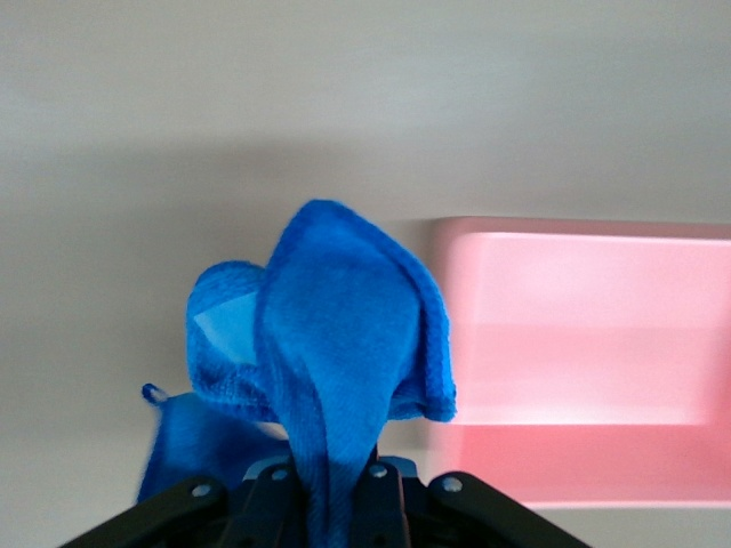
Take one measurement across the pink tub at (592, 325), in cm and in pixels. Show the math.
Real span ~ 25.1 cm
Opposite edges: (580, 504), (586, 221)
Apparent span = sqrt((586 - 580)**2 + (504 - 221)**2) = 283 px
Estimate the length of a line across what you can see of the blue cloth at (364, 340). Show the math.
Real span ~ 9.0 cm
Opposite edges: (259, 421), (435, 287)
Apparent span = sqrt((435 - 259)**2 + (421 - 287)**2) = 221 px
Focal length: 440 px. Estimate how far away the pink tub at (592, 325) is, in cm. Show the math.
Distance = focal length * real span / apparent span = 440 * 25.1 / 283 = 39.0 cm
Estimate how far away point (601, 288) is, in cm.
41.5
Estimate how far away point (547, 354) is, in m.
0.437
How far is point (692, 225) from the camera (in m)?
0.400
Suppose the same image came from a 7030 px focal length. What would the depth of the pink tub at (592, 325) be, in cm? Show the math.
Distance = focal length * real span / apparent span = 7030 * 25.1 / 283 = 623.5 cm
